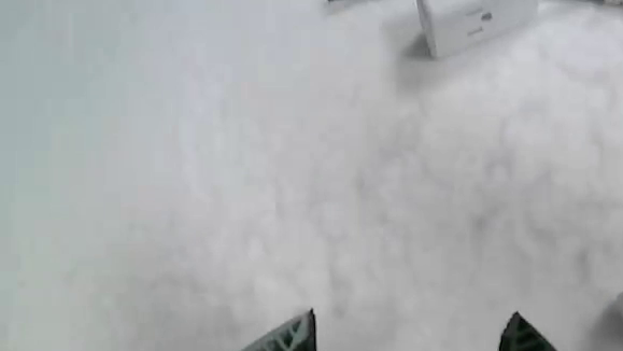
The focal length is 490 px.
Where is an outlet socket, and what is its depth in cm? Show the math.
Position in the image: (473, 10)
Edges: (420, 18), (532, 18)
Apparent span = 532 - 420 = 112 px
Actual span ≈ 4.2 cm
Depth = focal length · actual span / apparent span = 490 · 4.2 / 112 = 18.4 cm
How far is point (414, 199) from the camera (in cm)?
18.1
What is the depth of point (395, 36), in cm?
19.7
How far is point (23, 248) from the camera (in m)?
0.219
